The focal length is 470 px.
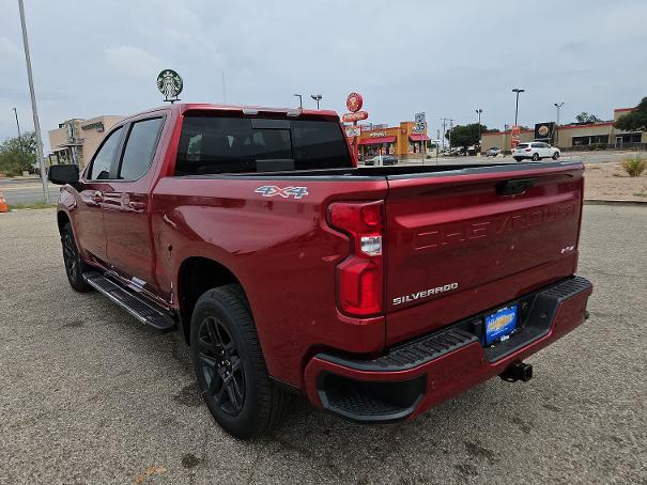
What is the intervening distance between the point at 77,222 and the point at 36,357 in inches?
66.2

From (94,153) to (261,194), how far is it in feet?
10.5

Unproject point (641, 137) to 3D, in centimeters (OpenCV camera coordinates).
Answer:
(4790, -1590, 7123)

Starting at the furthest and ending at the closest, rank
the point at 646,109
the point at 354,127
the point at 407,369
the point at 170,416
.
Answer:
1. the point at 646,109
2. the point at 354,127
3. the point at 170,416
4. the point at 407,369

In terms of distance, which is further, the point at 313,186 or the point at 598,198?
the point at 598,198

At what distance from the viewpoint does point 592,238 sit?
787cm

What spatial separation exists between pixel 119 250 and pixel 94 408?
1.39 metres

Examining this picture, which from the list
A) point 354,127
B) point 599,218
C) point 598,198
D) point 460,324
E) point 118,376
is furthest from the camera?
point 354,127

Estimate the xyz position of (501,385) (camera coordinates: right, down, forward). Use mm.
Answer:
(1179, 948, 3151)

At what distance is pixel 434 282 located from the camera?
2.03 m

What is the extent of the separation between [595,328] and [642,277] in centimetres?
201

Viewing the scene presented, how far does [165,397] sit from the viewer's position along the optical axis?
121 inches

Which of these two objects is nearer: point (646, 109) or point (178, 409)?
point (178, 409)

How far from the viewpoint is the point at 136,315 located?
3418 mm

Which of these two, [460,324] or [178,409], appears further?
[178,409]

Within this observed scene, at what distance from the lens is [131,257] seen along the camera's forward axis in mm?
3744

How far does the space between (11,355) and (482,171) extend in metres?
3.82

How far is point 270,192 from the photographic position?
84.0 inches

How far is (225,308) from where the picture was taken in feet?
8.03

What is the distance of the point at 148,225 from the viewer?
328 centimetres

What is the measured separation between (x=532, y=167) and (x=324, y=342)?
4.64 feet

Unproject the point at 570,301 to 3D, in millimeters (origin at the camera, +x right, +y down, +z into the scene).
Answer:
(1374, 330, 2634)

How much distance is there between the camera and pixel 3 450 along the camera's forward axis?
256cm
